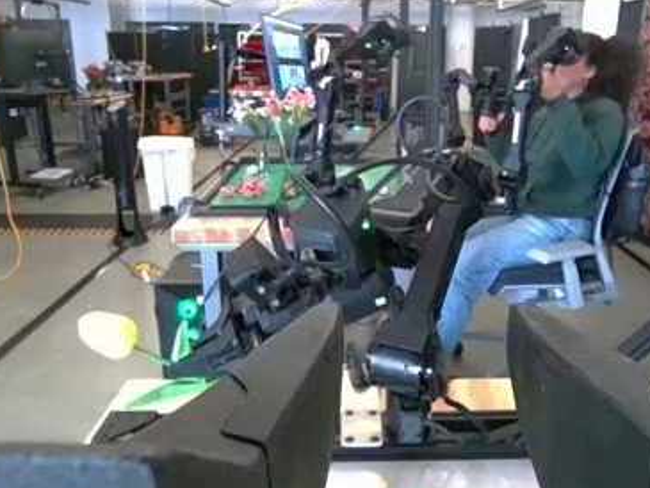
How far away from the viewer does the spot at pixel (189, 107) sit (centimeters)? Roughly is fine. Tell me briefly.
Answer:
Relative to the camera, the spot at pixel (189, 107) sits at a depth of 549 centimeters.
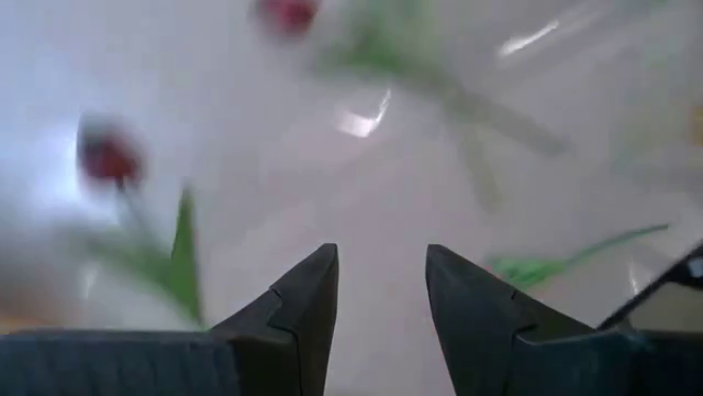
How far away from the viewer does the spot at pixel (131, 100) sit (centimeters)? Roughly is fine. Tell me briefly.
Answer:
Relative to the camera, the spot at pixel (131, 100) sits at a depth of 26 centimeters.
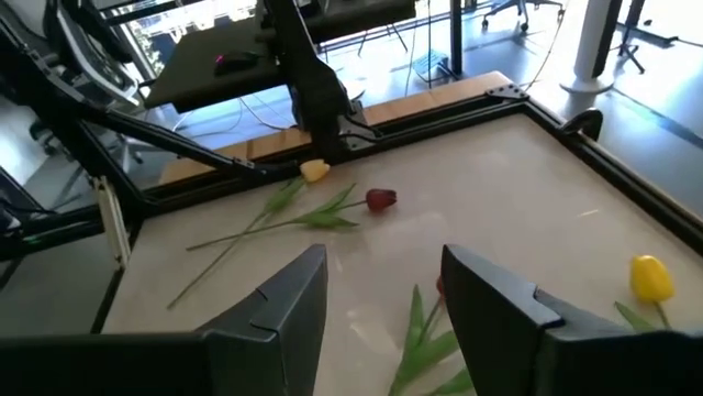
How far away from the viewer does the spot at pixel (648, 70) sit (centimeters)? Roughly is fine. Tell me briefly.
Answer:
Relative to the camera, the spot at pixel (648, 70) sits at a depth of 226 centimeters.
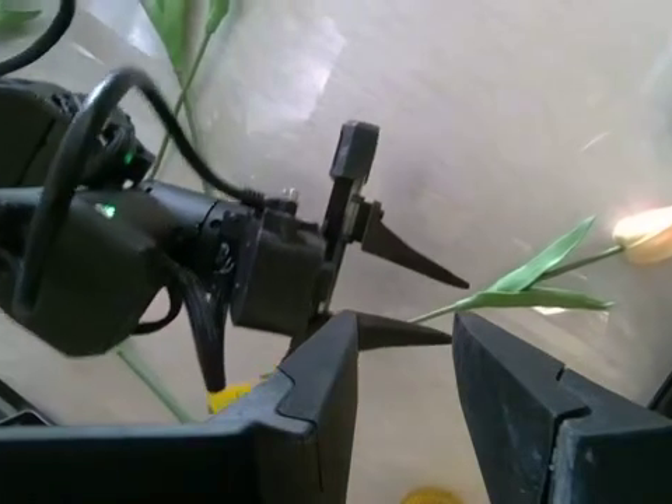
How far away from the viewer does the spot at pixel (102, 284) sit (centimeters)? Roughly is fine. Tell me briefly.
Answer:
Relative to the camera, the spot at pixel (102, 284) sits at a depth of 19 centimeters.
